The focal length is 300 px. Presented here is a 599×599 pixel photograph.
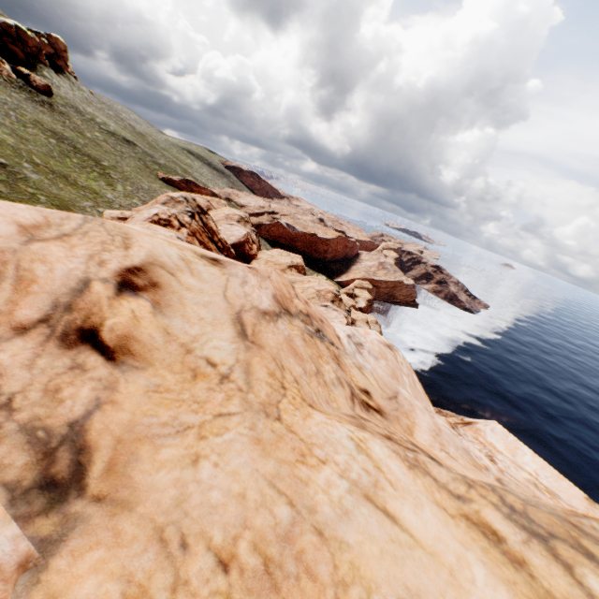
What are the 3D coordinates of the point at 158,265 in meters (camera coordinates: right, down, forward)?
(-3.13, -0.76, 6.66)

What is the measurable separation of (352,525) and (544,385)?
287 ft

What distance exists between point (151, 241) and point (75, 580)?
6.06 m

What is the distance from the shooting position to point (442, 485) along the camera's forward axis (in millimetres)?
5926

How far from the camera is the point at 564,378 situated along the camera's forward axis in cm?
7744

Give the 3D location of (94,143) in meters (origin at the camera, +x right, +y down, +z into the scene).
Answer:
(-38.91, -29.51, 56.72)

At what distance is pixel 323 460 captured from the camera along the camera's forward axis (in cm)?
513

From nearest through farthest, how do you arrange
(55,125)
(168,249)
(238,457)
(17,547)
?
(17,547), (238,457), (168,249), (55,125)

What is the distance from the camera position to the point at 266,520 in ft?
12.5

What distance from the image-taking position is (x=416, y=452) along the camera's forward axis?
6.71 m

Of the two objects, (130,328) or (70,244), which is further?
(70,244)

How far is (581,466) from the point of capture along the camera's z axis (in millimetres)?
46312

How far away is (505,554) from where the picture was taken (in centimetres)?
479

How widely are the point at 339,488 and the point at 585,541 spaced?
4.54 m

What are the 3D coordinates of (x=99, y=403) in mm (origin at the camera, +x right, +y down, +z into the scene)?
(-2619, 1368, 3926)

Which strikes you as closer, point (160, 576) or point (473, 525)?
point (160, 576)

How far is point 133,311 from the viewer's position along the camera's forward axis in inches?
214

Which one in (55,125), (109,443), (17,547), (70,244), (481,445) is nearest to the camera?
(17,547)

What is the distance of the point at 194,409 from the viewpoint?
468 cm

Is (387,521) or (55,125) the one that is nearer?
(387,521)

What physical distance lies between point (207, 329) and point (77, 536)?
3728 millimetres

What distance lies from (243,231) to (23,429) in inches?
2154

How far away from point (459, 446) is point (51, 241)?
1277 centimetres
